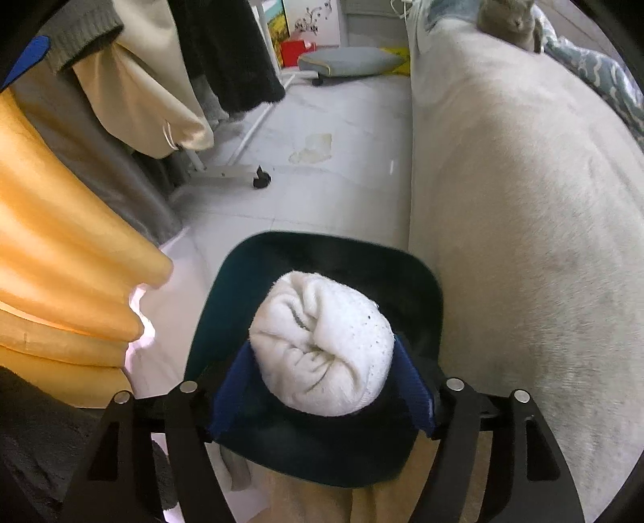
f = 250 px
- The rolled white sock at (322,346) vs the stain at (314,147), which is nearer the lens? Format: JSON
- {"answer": "rolled white sock"}
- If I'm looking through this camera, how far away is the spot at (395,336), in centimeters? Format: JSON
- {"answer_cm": 10.7}
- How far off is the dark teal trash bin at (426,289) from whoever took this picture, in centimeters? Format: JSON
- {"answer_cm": 20.3}
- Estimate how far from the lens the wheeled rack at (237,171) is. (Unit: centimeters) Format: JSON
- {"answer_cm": 60.7}
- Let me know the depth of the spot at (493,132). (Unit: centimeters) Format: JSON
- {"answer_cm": 14.5}
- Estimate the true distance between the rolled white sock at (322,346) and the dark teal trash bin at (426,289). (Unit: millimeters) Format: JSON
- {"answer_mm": 143}
